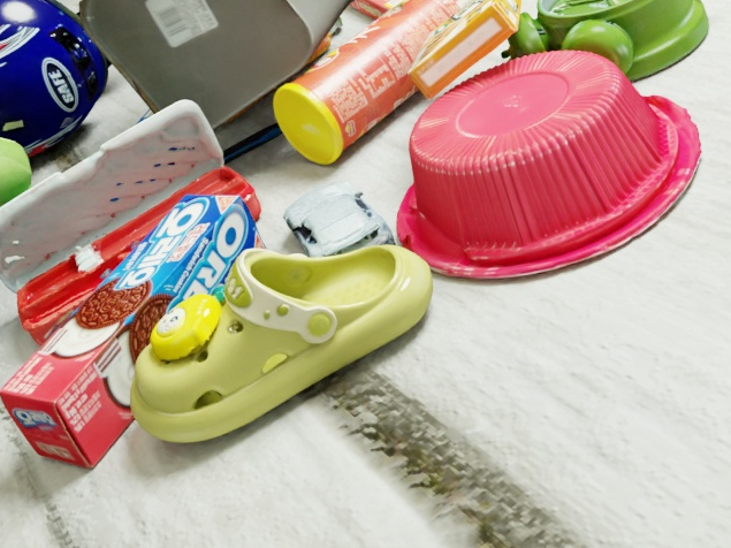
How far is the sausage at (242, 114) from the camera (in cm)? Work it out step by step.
Edges: (218, 130), (333, 31)
True size ≈ 14.8 cm
Apparent size = √((333 − 218)² + (130 − 31)²) = 152 px
Focal length ≈ 1060 px
Depth = focal length × true size / apparent size = 1060 × 14.8 / 152 = 103.2 cm
